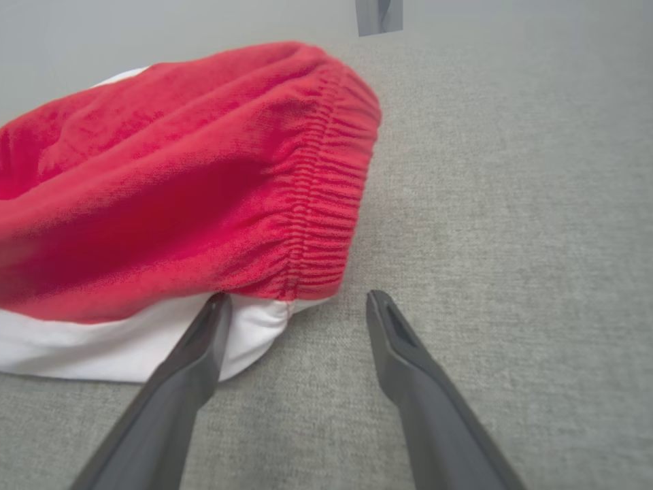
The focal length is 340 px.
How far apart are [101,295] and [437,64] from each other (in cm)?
22.0

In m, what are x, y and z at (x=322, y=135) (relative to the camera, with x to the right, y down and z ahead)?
(-0.001, -0.028, 0.089)

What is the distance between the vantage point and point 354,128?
0.093 m

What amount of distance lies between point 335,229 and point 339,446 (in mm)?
57

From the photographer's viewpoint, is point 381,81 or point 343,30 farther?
point 343,30

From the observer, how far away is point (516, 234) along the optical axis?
11.4 cm

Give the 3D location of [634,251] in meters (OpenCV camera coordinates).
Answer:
(0.088, 0.002, 0.102)

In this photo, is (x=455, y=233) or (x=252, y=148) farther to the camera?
(x=455, y=233)

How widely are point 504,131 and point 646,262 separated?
0.077 metres

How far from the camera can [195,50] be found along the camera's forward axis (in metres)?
0.596

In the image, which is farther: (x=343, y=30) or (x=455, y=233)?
(x=343, y=30)

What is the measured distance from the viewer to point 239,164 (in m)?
0.086

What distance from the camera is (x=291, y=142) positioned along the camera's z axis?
0.088 meters

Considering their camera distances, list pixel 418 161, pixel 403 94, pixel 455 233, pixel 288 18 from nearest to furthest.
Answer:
pixel 455 233 < pixel 418 161 < pixel 403 94 < pixel 288 18

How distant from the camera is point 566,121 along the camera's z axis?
149 mm

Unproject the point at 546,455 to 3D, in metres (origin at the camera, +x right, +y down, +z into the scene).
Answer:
(0.050, 0.047, 0.075)

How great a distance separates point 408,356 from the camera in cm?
7.7

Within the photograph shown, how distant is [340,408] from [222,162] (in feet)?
0.238

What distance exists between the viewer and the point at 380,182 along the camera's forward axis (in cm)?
14.4

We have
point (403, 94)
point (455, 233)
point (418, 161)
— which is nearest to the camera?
point (455, 233)

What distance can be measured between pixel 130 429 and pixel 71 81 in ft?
2.825

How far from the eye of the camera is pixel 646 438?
0.073 m

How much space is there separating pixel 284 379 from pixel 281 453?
2.0 cm
